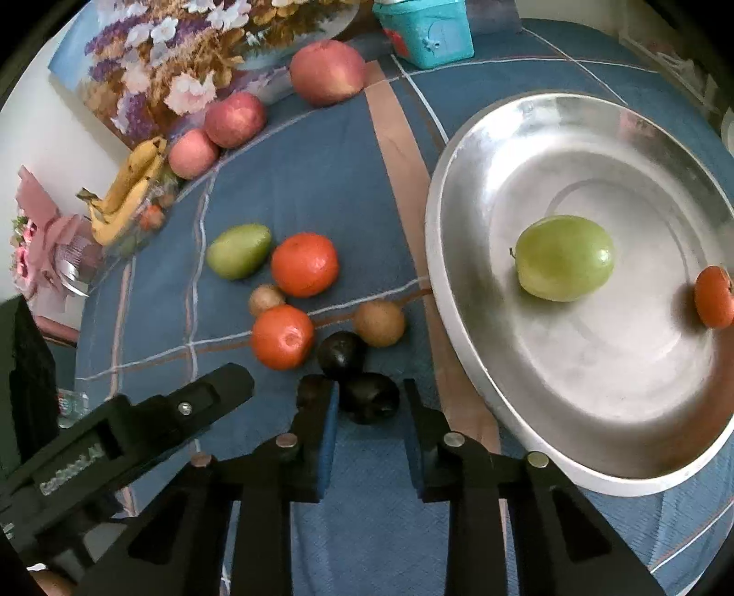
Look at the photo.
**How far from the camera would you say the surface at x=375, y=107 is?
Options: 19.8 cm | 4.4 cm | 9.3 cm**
19.8 cm

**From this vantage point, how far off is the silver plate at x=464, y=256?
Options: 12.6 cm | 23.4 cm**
12.6 cm

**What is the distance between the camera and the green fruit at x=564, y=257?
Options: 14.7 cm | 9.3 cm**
9.3 cm

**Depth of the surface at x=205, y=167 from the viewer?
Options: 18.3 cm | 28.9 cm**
28.9 cm

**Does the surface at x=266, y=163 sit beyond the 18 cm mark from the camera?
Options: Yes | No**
Yes

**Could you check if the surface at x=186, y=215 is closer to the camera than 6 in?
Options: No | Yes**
No

